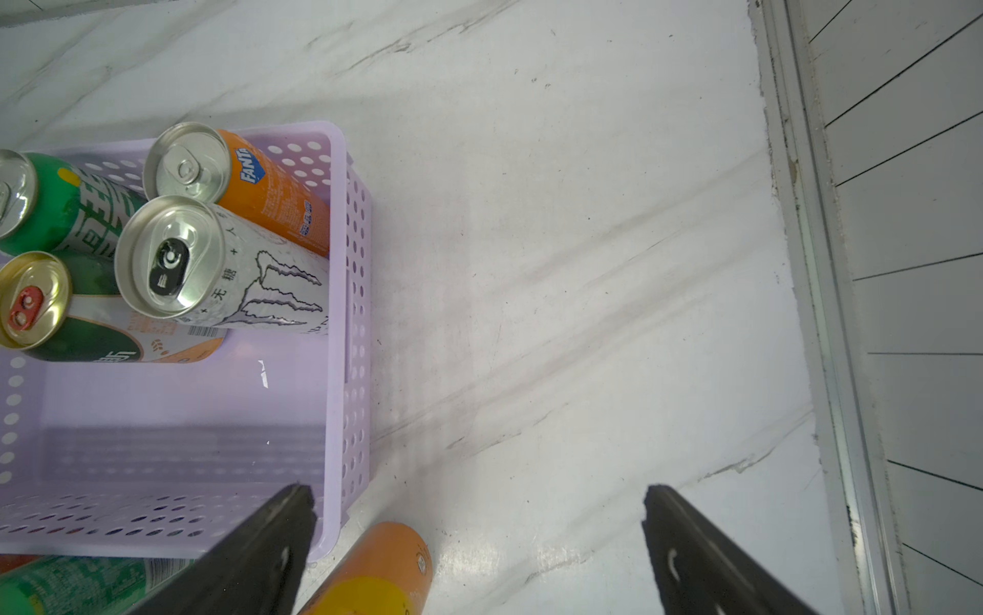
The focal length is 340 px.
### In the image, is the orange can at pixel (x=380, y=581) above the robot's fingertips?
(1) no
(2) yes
1

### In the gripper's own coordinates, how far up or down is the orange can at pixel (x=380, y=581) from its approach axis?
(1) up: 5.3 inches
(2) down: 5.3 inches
2

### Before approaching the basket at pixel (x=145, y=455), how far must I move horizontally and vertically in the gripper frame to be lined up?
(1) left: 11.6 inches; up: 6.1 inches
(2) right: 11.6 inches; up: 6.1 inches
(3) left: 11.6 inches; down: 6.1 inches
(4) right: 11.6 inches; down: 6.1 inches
3

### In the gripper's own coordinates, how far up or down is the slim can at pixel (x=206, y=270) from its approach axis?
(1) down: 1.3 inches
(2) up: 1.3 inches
2

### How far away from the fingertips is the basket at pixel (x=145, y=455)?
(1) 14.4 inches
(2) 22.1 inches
1

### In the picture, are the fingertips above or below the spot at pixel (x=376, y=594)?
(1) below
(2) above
2

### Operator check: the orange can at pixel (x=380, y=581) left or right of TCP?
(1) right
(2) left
2

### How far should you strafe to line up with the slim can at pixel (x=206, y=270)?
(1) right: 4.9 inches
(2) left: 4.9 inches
2

